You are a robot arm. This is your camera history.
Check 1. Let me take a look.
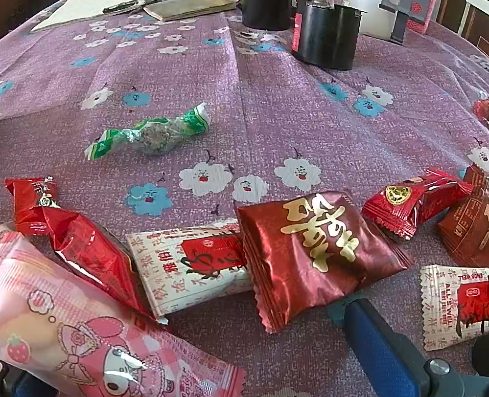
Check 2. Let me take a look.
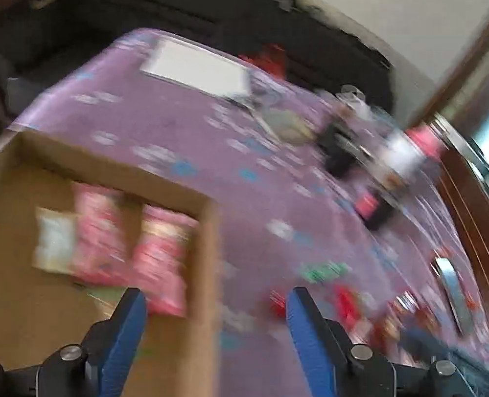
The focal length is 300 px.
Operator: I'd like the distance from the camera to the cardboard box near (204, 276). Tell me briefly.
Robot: About 0.242 meters.
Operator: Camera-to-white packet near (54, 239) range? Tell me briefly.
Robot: Approximately 0.193 meters.
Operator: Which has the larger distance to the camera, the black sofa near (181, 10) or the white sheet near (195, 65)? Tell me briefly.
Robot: The black sofa sits farther back.
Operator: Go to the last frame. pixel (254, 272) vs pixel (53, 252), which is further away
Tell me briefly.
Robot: That would be pixel (254, 272).
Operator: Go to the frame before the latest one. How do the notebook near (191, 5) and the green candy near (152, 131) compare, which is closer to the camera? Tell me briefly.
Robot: the green candy
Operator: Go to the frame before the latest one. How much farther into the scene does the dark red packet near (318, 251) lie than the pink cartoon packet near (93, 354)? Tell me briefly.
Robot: That's about 0.042 meters.
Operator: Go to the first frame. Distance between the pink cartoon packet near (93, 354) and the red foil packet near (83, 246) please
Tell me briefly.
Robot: Roughly 0.039 meters in a straight line.
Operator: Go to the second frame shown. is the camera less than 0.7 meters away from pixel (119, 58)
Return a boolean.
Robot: true
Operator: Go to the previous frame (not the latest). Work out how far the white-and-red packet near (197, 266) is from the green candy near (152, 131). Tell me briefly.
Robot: 0.086 meters or so.
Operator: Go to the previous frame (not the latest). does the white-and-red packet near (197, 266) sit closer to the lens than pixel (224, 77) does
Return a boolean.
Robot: true
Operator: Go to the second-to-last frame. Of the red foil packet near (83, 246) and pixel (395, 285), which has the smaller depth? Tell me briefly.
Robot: Looks like the red foil packet near (83, 246).
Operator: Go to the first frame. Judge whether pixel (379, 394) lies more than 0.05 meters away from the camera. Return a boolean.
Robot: true
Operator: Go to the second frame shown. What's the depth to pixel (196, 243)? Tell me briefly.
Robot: Approximately 0.267 meters.
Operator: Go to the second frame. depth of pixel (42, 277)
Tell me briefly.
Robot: Approximately 0.179 meters.
